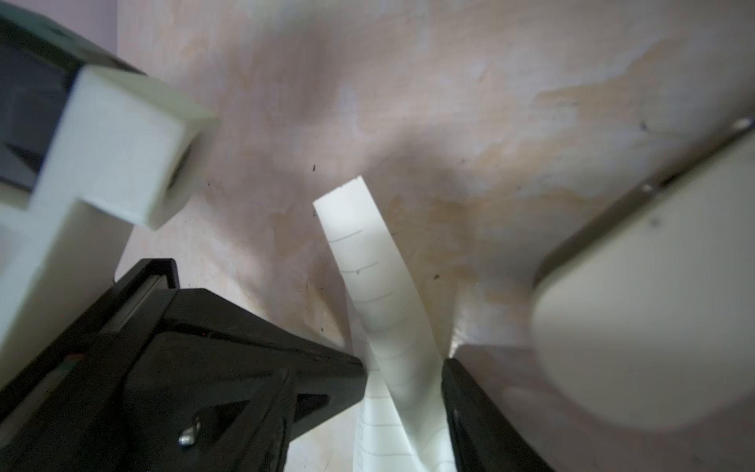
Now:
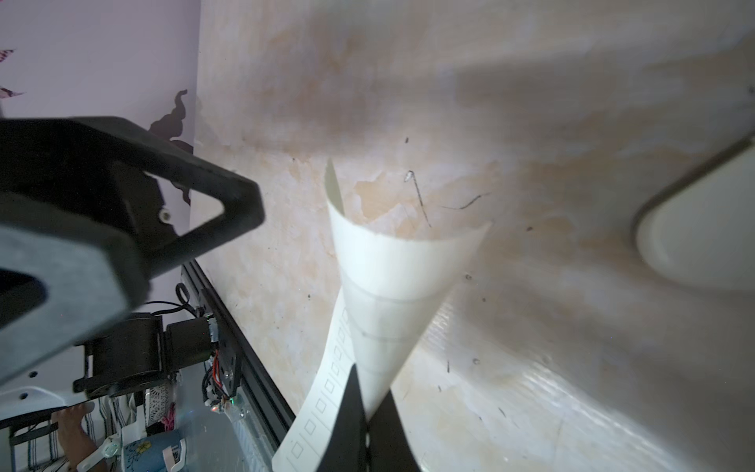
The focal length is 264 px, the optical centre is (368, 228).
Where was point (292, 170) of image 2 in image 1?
[208, 197]
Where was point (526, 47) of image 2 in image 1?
[422, 67]
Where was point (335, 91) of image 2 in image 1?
[244, 109]
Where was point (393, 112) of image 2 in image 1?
[299, 135]
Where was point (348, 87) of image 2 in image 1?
[256, 105]
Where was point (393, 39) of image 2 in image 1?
[296, 53]
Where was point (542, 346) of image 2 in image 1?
hidden
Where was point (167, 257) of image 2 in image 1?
moved
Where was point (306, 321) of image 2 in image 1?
hidden
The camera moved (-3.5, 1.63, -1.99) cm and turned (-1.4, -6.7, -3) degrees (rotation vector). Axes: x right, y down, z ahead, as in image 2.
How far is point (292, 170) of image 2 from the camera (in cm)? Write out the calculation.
Match in image 1: (208, 197)
Lens distortion: small
Without the rotation = (208, 197) rotated by (1.4, 6.7, 3) degrees = (249, 185)
Disparity in x = 249 - 292 = -43 px
Pixels from centre = 249 - 368 = -119 px
Depth = (focal length * move right - pixels from centre * move ahead) / disparity = (264 * (-3.5) - (-119) * (-1.99)) / (-43) = (-924 - 236.81) / (-43) = -1160.81 / (-43) = 27.0 cm
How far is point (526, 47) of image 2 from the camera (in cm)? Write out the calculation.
Match in image 1: (422, 67)
Lens distortion: small, but non-square pixels can throw off triangulation
Depth ≈ 11.8 cm
